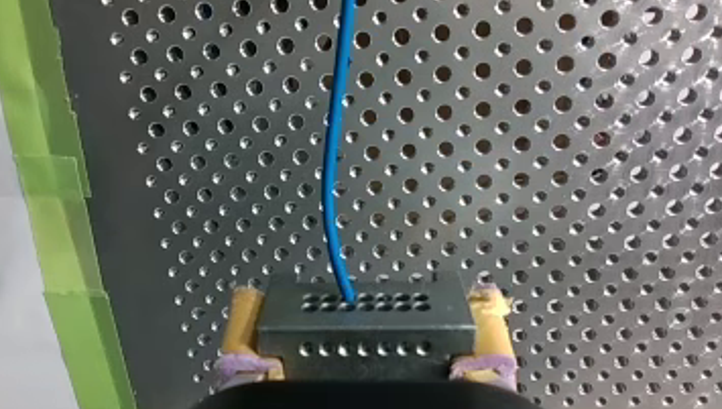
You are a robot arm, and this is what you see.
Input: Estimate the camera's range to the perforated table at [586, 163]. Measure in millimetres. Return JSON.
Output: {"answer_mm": 320}
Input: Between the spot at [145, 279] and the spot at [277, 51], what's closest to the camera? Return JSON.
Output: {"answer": "spot at [277, 51]"}
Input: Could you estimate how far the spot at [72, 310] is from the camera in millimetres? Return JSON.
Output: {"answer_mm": 385}
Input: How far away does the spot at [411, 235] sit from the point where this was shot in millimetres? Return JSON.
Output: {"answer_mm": 349}
